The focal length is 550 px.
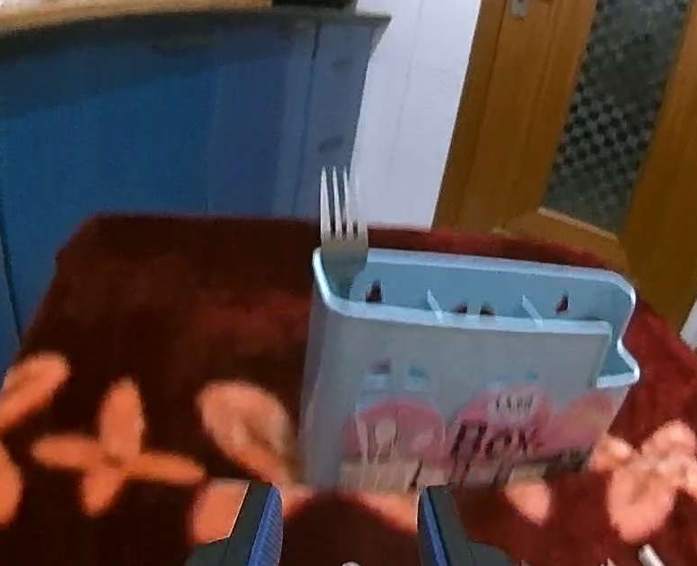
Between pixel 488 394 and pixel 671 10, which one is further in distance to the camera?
pixel 671 10

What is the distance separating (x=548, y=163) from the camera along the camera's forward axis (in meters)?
1.51

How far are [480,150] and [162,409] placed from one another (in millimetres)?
1430

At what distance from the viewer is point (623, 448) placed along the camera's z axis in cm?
36.2

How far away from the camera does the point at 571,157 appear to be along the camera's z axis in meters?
1.48

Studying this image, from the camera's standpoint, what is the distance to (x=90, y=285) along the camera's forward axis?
1.336ft

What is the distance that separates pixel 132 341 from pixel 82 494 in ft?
0.43

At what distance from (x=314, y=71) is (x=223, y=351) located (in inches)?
42.21

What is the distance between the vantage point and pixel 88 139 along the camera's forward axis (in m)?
0.69

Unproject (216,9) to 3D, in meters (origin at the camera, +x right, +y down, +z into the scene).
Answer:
(-0.213, -0.456, 0.815)

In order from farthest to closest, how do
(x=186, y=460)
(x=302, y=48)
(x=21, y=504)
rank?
(x=302, y=48)
(x=186, y=460)
(x=21, y=504)

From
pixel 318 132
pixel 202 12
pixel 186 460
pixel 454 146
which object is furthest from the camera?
pixel 454 146

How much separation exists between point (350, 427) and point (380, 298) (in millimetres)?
74

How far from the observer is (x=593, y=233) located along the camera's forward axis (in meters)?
1.54

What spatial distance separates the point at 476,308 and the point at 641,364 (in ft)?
0.71

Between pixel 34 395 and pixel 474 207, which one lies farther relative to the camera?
pixel 474 207

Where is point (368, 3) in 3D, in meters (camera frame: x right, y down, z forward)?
(0.055, -0.840, 1.502)

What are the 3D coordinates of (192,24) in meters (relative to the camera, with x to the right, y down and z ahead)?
(-0.250, -0.427, 0.808)

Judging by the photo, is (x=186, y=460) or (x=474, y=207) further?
(x=474, y=207)

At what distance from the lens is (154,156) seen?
848 mm

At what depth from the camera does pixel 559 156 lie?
1.50m

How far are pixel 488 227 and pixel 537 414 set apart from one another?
1.44m

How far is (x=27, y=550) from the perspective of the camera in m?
0.21
